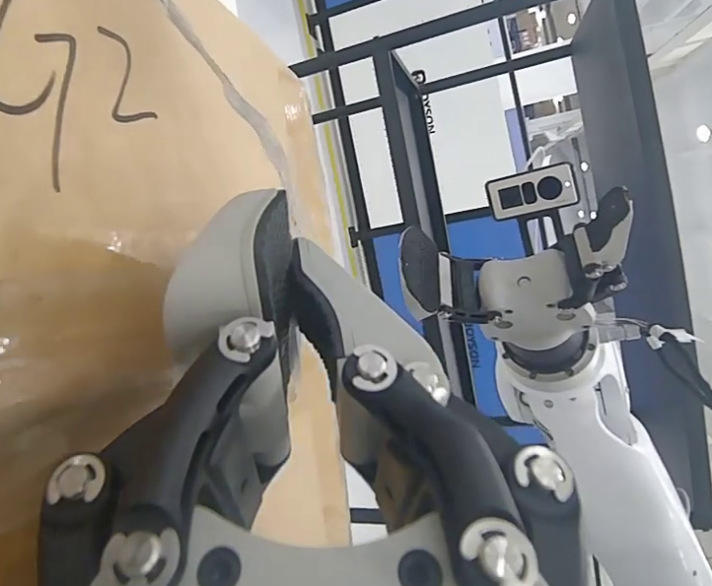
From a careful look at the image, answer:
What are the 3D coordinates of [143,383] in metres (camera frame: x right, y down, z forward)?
(-0.048, 0.021, 0.107)

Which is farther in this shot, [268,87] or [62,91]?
[268,87]

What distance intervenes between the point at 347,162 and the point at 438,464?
9.716 feet

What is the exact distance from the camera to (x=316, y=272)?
12.1 cm

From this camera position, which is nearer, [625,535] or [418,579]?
[418,579]

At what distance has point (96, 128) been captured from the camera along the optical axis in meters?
0.095

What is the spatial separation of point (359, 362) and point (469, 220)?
9.261 feet

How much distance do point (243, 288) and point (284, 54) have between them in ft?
8.728

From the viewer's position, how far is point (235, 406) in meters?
0.087

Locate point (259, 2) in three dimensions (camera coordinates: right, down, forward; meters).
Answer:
(-0.475, -1.448, 2.173)

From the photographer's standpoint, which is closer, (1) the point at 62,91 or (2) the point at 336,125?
(1) the point at 62,91

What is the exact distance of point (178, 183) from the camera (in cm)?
12.2

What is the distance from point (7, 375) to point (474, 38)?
118.96 inches

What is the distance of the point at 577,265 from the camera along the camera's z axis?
0.292 metres

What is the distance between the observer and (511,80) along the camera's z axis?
264.1 cm

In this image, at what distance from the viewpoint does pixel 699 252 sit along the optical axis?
15.159 feet

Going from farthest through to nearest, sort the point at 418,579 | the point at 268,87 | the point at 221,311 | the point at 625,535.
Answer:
the point at 625,535
the point at 268,87
the point at 221,311
the point at 418,579

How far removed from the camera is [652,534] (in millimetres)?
382

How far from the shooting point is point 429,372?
0.095 metres

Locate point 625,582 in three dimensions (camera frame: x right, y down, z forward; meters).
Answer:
(0.212, 0.228, 0.397)

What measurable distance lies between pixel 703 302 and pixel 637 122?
5.019 m

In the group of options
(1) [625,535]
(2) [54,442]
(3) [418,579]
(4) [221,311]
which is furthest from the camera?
(1) [625,535]

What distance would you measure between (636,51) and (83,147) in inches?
29.32
